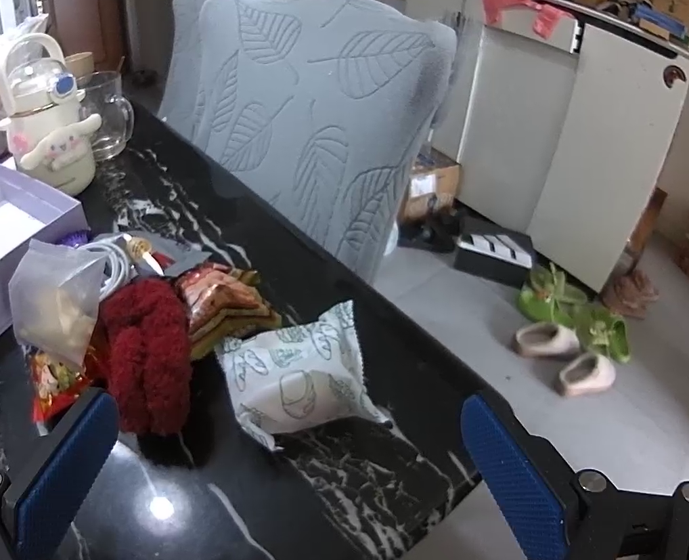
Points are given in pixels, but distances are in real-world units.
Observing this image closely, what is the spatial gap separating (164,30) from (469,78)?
2.57 m

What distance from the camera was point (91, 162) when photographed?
404mm

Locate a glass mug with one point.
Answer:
(110, 118)

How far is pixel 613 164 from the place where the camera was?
116.5cm

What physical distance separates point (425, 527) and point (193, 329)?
0.18 meters

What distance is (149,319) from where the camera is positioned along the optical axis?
0.704ft

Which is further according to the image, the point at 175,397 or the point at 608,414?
the point at 608,414

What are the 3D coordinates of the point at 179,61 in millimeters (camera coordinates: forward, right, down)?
(915, -416, -569)

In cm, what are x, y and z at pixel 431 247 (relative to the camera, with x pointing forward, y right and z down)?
(161.7, 34.4, -12.5)

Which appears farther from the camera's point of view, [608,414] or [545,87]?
[545,87]

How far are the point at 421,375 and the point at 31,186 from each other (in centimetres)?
41.1

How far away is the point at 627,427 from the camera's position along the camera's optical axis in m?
1.04

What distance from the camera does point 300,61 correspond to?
1.597ft

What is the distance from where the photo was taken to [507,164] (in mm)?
1478

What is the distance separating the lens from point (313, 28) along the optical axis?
0.48 meters

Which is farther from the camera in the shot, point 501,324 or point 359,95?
point 501,324

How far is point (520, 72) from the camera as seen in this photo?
1.25m

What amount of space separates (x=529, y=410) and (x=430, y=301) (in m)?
0.50
